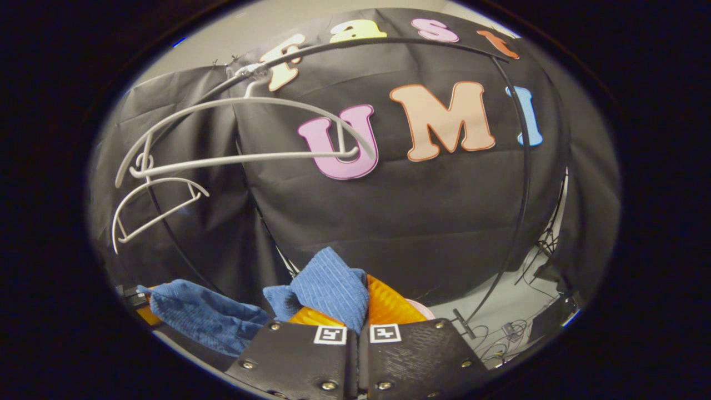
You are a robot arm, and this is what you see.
Given the point at (436, 163) and the point at (420, 214), return the one closer to the camera.
A. the point at (436, 163) B. the point at (420, 214)
A
Is the point at (407, 84) located more distant from the camera compared to the point at (259, 143)?
A. Yes B. No
B
How far is the point at (414, 147) away from the point at (259, 143)?
A. 52 in B. 25 in
B
What depth does the camera see the point at (284, 135) at?
A. 25 in B. 51 in
A
